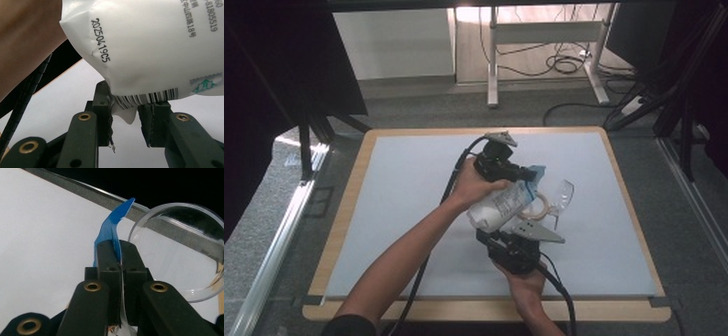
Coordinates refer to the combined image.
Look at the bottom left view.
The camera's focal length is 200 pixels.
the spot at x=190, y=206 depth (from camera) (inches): 5
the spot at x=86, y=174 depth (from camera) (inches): 52
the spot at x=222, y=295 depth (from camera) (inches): 14
